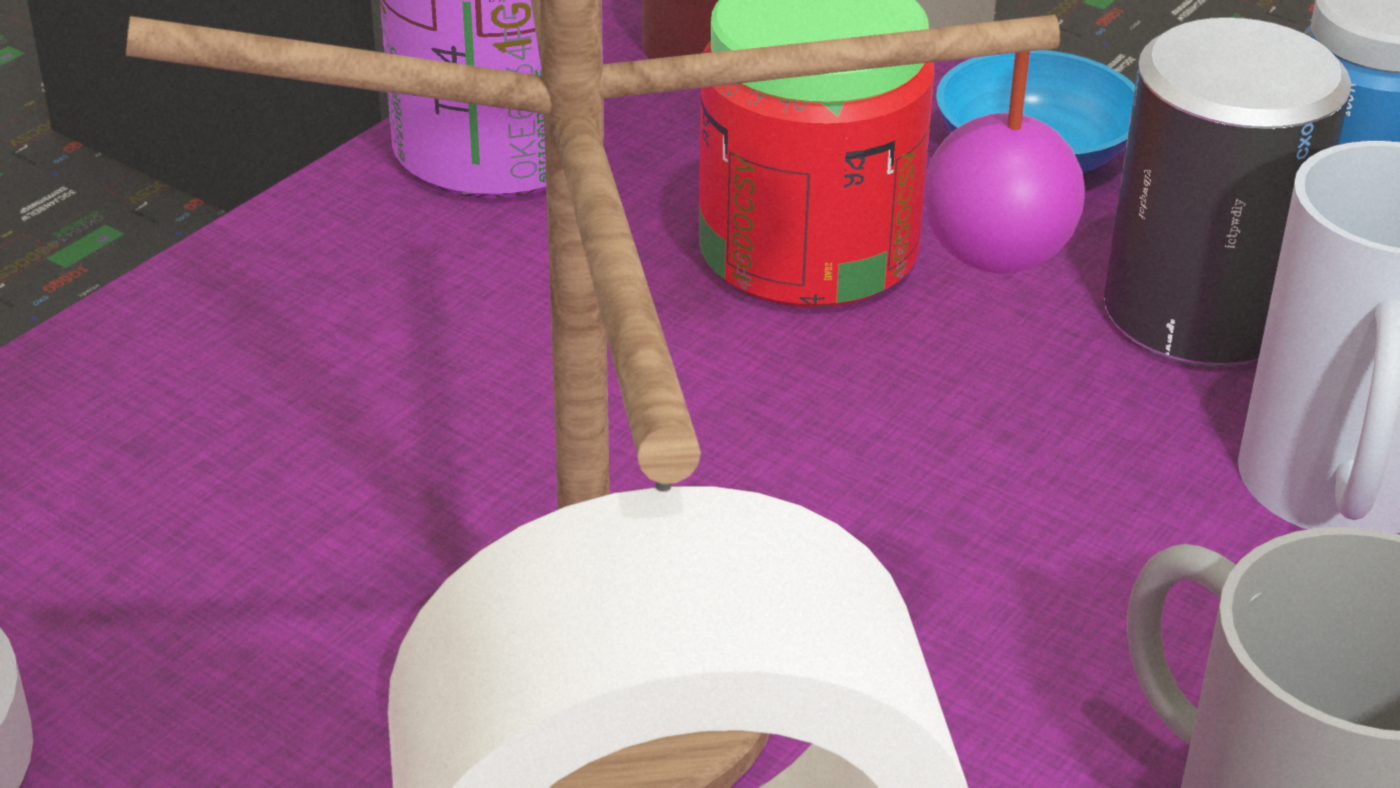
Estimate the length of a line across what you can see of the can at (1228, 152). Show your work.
Real size ≈ 12.6 cm
Opposite edges: (1187, 363), (1255, 20)
Size in the image = sqrt((1255 - 1187)^2 + (363 - 20)^2) = 350 px
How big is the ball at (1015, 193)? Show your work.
Real size ≈ 4.2 cm
Opposite edges: (924, 193), (1084, 193)
Size in the image = 1084 - 924 = 160 px
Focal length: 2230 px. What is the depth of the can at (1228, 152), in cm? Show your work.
Depth = focal length * real size / size in the image = 2230 * 12.6 / 350 = 80.3 cm
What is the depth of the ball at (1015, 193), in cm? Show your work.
Depth = focal length * real size / size in the image = 2230 * 4.2 / 160 = 58.5 cm
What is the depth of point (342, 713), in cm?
68.4
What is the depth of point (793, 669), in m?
0.37
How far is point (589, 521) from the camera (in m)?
0.40
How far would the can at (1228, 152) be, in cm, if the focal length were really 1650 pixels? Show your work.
Depth = focal length * real size / size in the image = 1650 * 12.6 / 350 = 59.4 cm
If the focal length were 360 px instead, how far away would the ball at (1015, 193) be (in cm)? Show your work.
Depth = focal length * real size / size in the image = 360 * 4.2 / 160 = 9.4 cm
